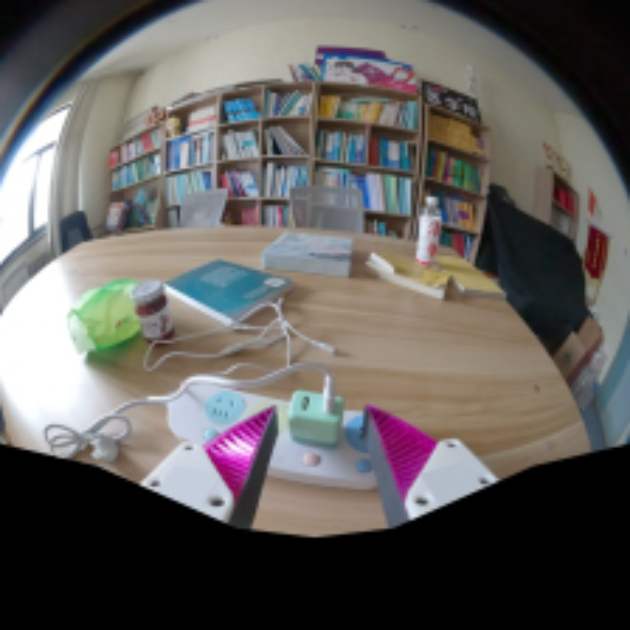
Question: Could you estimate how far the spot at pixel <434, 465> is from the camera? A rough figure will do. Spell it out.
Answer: Seven centimetres

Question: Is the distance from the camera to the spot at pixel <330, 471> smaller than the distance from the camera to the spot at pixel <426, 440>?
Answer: No

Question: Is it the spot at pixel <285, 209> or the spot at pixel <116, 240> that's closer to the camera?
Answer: The spot at pixel <116, 240>

